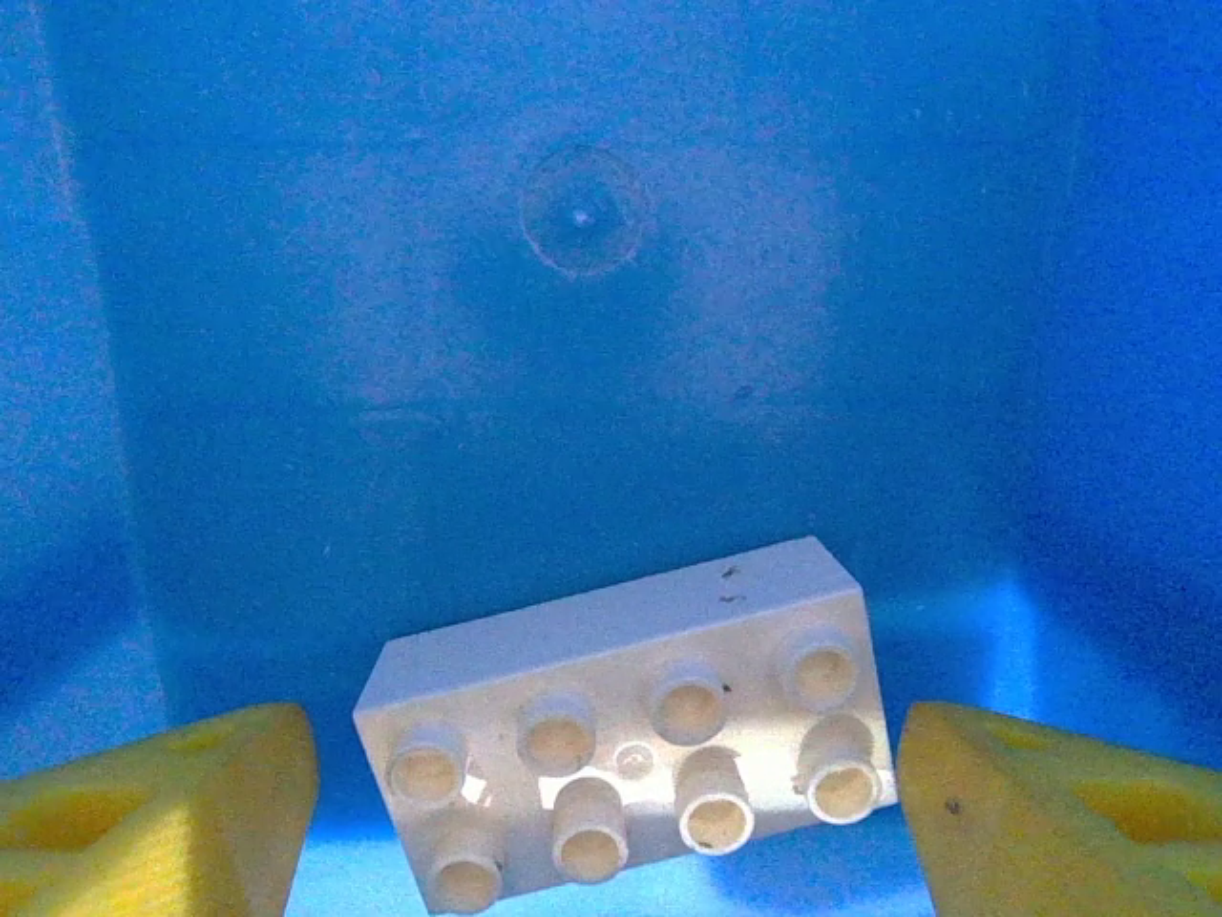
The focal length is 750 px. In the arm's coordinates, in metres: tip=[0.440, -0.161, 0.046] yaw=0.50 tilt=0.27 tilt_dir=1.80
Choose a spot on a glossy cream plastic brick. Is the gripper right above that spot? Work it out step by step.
Glossy cream plastic brick: at (631, 738)
Where the gripper would land: (606, 744)
Gap right in the image ≈ 0.003 m
Gap up in the image ≈ 0.002 m
Image right, in the arm's axes = (cos(yaw), sin(yaw)) = (cos(0.50), sin(0.50)) = (0.878, 0.479)
Image up, in the arm's axes = (-sin(yaw), cos(yaw)) = (-0.479, 0.878)
Move = gap right × image right + gap up × image up = 0.003 × (0.878, 0.479) + 0.002 × (-0.479, 0.878) = (0.002, 0.003) m
Goal = tip + move = (0.440, -0.161) + (0.002, 0.003) = (0.442, -0.158) m
Length of the move = √(0.002² + 0.003²) = 0.004 m
Lined up (within 0.02 m)? 0.004 < 0.02, so yes
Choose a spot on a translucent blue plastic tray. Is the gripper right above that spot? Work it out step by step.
Translucent blue plastic tray: at (575, 383)
Where the gripper would land: (606, 744)
Gap right in the image ≈ -0.002 m
Gap up in the image ≈ 0.043 m
Image right, in the arm's axes = (cos(yaw), sin(yaw)) = (cos(0.50), sin(0.50)) = (0.878, 0.479)
Image up, in the arm's axes = (-sin(yaw), cos(yaw)) = (-0.479, 0.878)
Move = gap right × image right + gap up × image up = -0.002 × (0.878, 0.479) + 0.043 × (-0.479, 0.878) = (-0.022, 0.037) m
Goal = tip + move = (0.440, -0.161) + (-0.022, 0.037) = (0.418, -0.124) m
Length of the move = √((-0.022)² + 0.037²) = 0.043 m
Lined up (within 0.02 m)? 0.043 ≥ 0.02, so no
